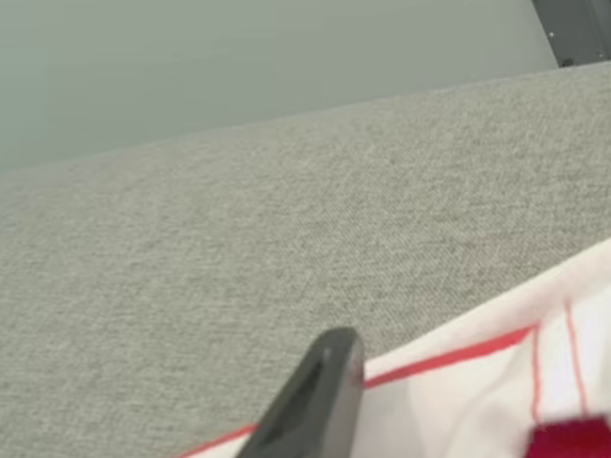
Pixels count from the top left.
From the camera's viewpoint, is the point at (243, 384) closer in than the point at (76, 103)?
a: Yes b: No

a

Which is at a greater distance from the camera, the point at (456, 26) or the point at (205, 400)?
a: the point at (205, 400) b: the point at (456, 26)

b

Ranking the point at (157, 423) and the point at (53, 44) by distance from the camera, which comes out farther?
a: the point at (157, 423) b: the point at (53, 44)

b

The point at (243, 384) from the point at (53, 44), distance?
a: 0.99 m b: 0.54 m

b

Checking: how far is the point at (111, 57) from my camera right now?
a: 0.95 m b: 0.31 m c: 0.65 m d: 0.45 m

c

